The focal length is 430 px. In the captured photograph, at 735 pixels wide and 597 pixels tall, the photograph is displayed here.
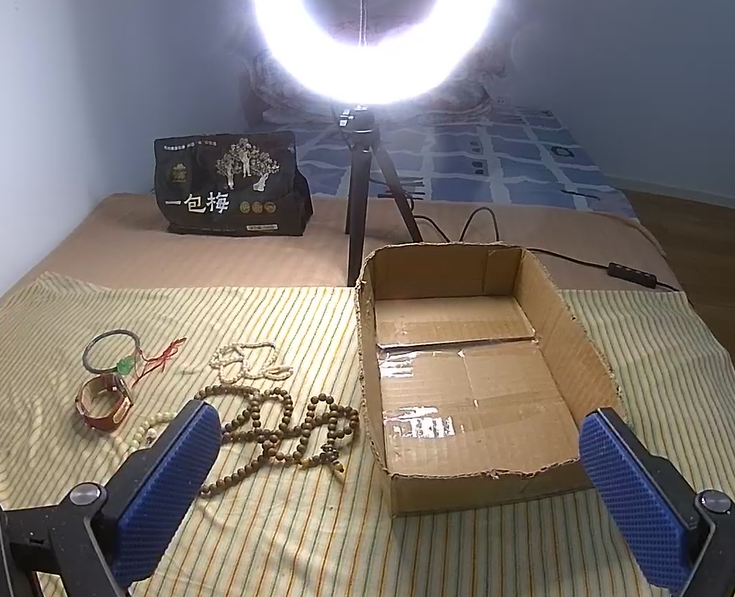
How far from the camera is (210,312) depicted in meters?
0.467

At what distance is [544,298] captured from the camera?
1.270 ft

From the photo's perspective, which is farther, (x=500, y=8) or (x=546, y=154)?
(x=500, y=8)

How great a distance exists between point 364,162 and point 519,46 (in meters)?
1.344

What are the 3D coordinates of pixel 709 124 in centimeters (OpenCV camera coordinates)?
(148.0, -74.5, 133.6)

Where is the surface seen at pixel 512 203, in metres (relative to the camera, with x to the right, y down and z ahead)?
(0.245, -0.160, 0.696)

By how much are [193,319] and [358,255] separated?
20.5 cm

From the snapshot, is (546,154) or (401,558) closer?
(401,558)

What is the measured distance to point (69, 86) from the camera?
22.57 inches

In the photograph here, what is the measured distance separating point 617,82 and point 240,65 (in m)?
1.422

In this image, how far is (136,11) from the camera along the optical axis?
67.3 centimetres

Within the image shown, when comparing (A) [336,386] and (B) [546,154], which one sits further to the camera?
(B) [546,154]

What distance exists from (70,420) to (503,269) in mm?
470

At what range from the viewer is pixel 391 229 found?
618mm

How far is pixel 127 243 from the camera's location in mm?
615

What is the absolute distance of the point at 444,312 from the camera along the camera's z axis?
1.444 ft

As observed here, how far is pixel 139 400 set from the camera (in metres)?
0.364

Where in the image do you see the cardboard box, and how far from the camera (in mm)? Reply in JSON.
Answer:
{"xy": [576, 346], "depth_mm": 328}
